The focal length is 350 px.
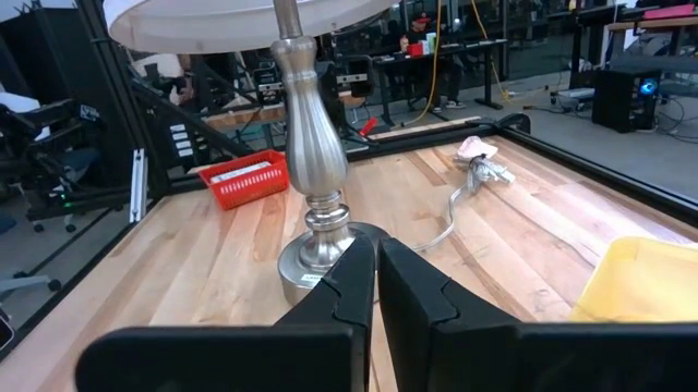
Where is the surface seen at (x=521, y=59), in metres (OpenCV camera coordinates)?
(2.404, -1.856, 4.831)

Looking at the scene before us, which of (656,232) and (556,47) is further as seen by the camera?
(556,47)

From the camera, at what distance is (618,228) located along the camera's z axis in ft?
1.29

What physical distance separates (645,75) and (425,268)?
3664 mm

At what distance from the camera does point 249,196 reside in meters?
0.63

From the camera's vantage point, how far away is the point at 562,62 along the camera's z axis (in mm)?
4772

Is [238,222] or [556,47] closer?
[238,222]

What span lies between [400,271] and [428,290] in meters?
0.01

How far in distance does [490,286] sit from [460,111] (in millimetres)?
4635

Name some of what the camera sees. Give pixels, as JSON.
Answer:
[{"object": "pale loose cable", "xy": [470, 173]}]

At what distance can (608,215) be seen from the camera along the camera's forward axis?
418mm

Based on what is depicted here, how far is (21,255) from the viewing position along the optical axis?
8.587 feet

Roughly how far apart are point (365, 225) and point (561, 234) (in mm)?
221

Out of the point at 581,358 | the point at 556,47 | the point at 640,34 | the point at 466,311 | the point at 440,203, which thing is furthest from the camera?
the point at 556,47

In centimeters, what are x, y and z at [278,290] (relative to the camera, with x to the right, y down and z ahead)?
(-7.3, 10.4, 38.7)

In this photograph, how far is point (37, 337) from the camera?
377 mm

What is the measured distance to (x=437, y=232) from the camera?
1.468 feet

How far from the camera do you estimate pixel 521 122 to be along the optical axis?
2.460ft
